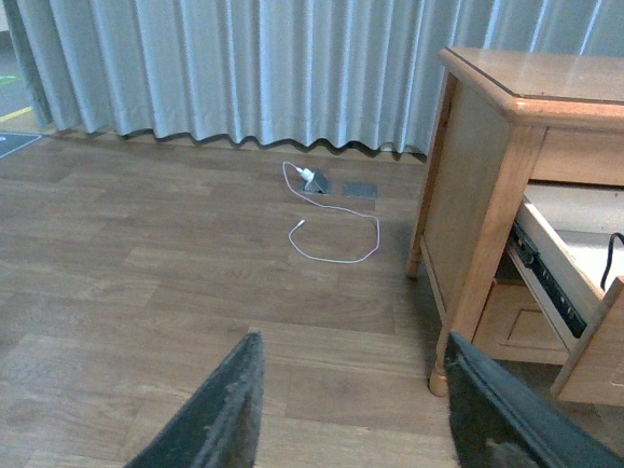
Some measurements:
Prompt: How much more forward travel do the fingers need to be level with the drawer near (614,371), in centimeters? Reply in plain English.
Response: The forward distance from the fingertips along the gripper's pointing direction to the drawer near (614,371) is 20.9 centimeters.

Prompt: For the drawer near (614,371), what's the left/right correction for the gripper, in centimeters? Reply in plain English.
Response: I need to move sideways to line up with the drawer near (614,371), and the move is 27.4 centimeters to the right.

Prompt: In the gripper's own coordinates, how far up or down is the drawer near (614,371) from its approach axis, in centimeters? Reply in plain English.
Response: In the gripper's own frame, the vertical correction needed to align with the drawer near (614,371) is 20.9 centimeters down.

